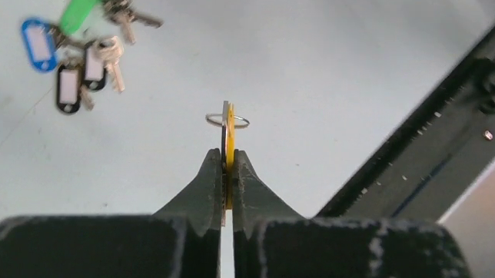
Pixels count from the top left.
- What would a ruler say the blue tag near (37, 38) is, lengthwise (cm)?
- Approx. 5.0cm
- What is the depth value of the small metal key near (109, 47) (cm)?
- Approx. 31.5cm
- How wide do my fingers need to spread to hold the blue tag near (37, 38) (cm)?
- Approx. 2.4cm
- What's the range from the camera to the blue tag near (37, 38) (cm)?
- Approx. 29.8cm
